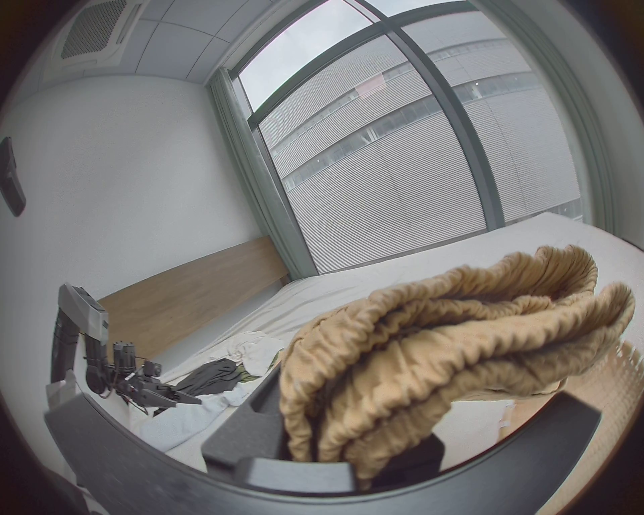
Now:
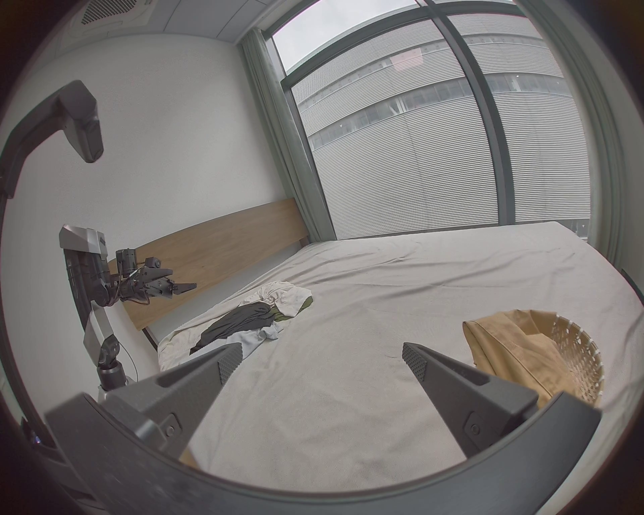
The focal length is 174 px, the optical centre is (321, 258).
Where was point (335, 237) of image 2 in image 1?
[317, 272]
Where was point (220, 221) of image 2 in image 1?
[189, 267]
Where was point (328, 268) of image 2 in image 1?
[306, 310]
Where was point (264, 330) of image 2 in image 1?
[224, 395]
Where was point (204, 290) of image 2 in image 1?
[174, 343]
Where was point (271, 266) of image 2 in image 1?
[249, 311]
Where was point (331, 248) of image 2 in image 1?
[311, 286]
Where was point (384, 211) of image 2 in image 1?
[364, 237]
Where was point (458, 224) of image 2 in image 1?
[444, 238]
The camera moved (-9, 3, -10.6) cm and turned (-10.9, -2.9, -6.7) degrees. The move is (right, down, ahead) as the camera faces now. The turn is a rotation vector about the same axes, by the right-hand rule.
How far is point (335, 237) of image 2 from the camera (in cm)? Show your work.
In image 1: (317, 272)
Lens distortion: small
Corrected for the turn = (317, 272) rotated by (10.9, 2.9, 6.7) degrees = (326, 239)
Parallax in x = 326 - 335 = -9 px, too small to triangulate
Estimated depth: about 157.9 cm
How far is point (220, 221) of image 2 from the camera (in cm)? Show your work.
In image 1: (189, 267)
Lens distortion: too large to triangulate
Estimated depth: about 105.2 cm
